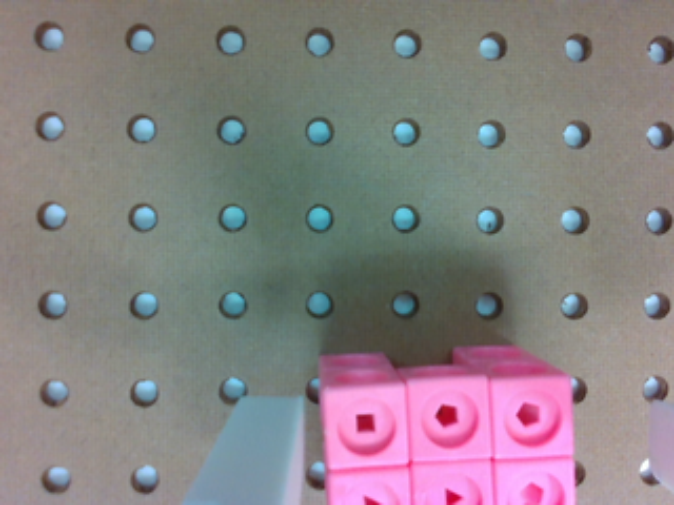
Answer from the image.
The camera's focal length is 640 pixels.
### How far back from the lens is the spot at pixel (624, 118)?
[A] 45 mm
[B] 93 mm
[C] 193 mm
C

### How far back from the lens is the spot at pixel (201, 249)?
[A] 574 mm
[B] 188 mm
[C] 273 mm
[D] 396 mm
B

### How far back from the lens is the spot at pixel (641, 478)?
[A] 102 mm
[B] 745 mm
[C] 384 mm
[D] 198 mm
D

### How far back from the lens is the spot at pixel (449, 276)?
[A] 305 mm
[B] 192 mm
B

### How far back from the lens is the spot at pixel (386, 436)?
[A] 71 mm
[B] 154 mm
B

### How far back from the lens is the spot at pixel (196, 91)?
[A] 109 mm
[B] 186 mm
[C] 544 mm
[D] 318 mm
B

